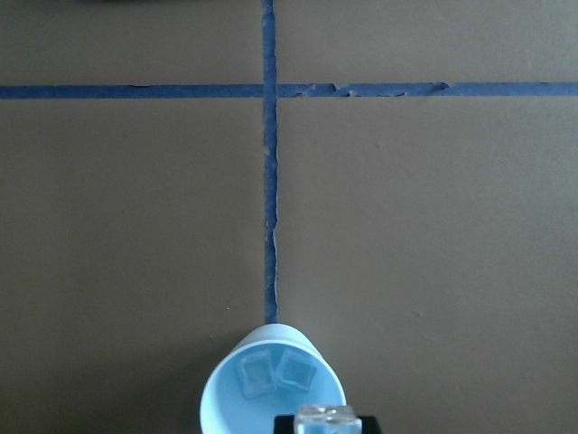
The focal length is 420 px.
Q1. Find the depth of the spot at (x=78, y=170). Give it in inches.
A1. 12.0 in.

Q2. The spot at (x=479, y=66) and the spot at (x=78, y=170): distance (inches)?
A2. 12.0 in.

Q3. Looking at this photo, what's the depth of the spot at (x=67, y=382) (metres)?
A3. 0.302 m.

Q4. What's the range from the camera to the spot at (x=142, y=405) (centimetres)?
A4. 30.1 cm.

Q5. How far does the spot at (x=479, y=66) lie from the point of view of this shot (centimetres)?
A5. 30.8 cm.

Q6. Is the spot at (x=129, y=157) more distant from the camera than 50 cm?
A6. No.

